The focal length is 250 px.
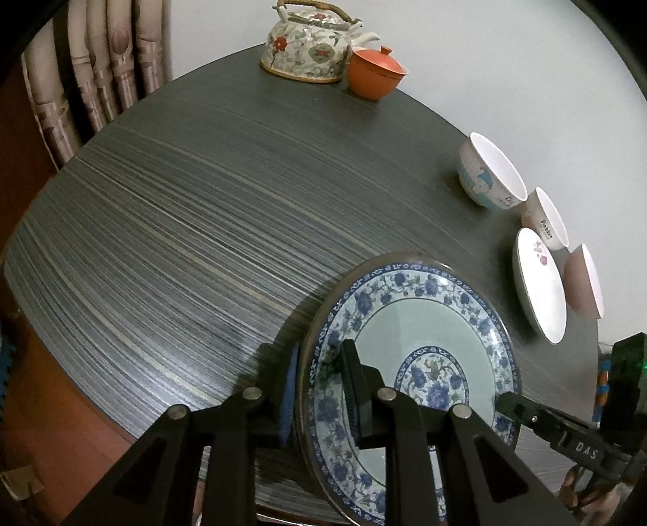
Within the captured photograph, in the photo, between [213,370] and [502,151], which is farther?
[502,151]

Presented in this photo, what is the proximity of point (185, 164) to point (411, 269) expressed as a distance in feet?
0.691

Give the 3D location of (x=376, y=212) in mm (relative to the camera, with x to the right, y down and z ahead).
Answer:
(54, -61, 227)

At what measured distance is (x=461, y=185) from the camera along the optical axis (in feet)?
0.938

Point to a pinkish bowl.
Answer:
[584, 278]

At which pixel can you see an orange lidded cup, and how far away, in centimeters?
(373, 73), 25.6 centimeters

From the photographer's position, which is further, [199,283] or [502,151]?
[502,151]

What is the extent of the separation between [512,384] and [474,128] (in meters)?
0.475

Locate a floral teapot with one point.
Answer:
[307,44]

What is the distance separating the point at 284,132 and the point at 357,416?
0.861ft

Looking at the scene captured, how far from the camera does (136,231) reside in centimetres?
15.6

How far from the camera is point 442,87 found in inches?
13.13

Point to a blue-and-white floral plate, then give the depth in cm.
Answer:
(409, 323), 16.2 cm

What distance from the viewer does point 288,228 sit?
0.194 meters

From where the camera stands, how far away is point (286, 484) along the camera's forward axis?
0.122 meters

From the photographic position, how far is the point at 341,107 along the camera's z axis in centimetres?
28.3

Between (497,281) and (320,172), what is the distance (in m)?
0.244

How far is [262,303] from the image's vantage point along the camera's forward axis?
0.168 meters

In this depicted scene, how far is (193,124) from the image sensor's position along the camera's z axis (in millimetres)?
207

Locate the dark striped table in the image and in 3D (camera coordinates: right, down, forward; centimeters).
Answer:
(201, 226), at (-8.9, -3.9, 17.4)

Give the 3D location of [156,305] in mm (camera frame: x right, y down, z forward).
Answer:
(-111, 19, 145)

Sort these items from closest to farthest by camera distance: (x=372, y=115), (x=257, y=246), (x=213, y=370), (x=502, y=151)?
(x=213, y=370)
(x=257, y=246)
(x=372, y=115)
(x=502, y=151)
